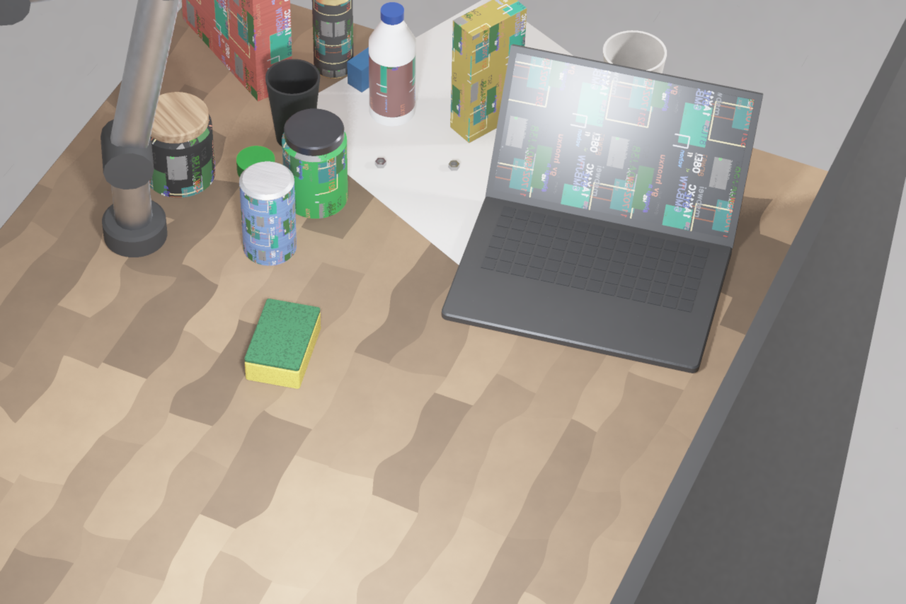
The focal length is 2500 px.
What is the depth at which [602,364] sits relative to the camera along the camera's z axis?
2.977m

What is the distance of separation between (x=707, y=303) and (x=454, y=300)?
0.307 metres

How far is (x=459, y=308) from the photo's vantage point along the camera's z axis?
9.901 feet

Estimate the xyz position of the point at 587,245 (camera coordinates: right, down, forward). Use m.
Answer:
(0.166, -0.071, 3.096)

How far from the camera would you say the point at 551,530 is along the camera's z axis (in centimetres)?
280.4

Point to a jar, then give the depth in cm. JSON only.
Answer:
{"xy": [182, 146], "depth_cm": 308.8}

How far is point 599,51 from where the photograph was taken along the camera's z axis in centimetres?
471.0

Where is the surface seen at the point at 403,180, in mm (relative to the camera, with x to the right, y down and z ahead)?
(-63, -155, 3185)

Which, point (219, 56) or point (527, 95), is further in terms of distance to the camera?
point (219, 56)

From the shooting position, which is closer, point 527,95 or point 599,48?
point 527,95

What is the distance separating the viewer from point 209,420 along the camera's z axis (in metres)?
2.905

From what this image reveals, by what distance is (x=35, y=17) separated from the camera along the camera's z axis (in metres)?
4.745

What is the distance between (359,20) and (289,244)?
1759 millimetres

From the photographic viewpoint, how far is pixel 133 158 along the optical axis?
2.966 meters

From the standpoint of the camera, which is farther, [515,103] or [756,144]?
[756,144]

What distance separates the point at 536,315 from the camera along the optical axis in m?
3.012

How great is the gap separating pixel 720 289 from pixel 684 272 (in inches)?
1.97

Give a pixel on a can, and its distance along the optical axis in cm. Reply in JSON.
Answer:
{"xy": [268, 213], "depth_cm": 300.6}

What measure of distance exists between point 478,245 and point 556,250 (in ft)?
0.319
